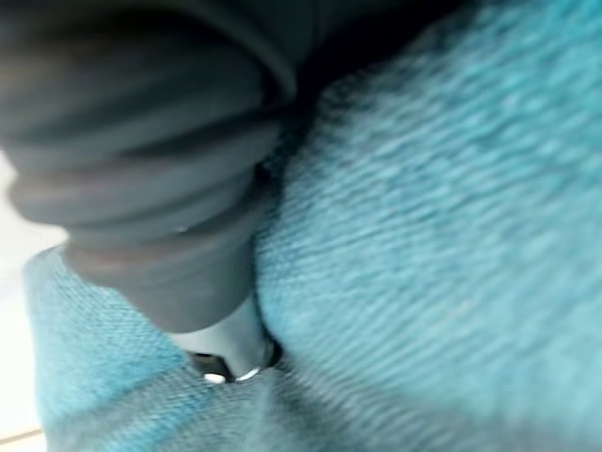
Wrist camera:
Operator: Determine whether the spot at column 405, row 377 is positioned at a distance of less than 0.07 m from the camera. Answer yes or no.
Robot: No
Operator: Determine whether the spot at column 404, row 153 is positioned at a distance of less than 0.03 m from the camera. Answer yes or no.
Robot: No
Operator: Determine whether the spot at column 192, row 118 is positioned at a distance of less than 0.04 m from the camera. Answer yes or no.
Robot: No
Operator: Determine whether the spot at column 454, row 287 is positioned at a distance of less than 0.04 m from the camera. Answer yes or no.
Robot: No
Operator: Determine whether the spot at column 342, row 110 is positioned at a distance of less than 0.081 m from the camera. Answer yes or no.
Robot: Yes
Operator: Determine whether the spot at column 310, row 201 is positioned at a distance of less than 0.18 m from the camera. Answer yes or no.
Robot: Yes
